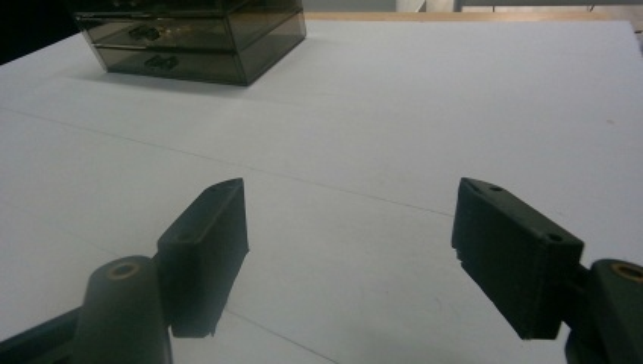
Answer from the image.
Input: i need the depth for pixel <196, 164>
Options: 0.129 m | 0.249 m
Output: 0.249 m
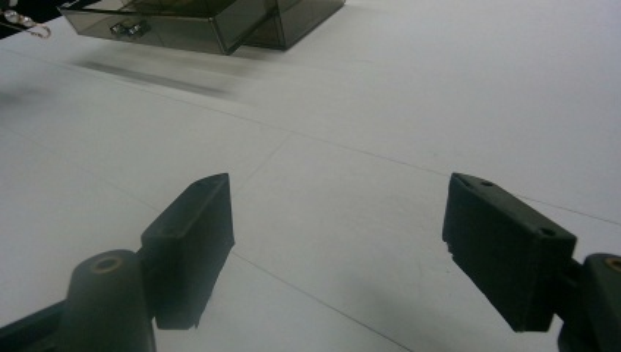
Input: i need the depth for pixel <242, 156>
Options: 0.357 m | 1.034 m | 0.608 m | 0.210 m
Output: 0.210 m
